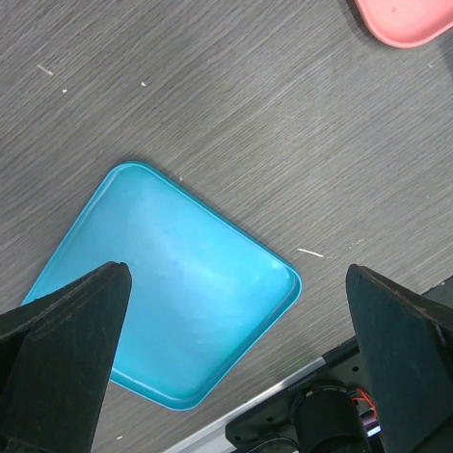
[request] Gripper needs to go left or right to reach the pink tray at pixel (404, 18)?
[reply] Right
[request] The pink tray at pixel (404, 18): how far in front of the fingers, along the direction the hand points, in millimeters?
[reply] Approximately 194 mm
